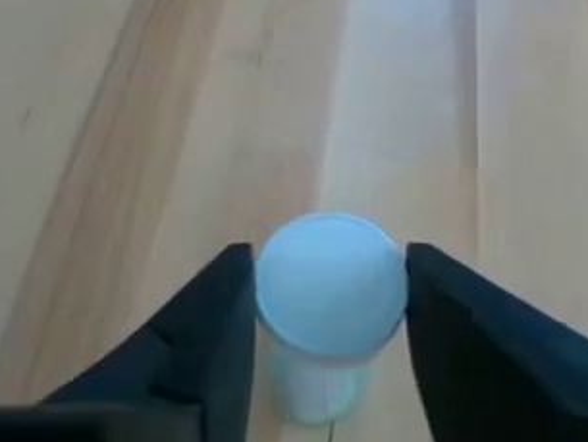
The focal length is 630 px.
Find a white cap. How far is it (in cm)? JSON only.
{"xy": [330, 265], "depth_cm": 10.4}
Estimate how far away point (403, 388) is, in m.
0.15
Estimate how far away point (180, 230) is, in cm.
17.6
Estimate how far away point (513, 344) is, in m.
0.07
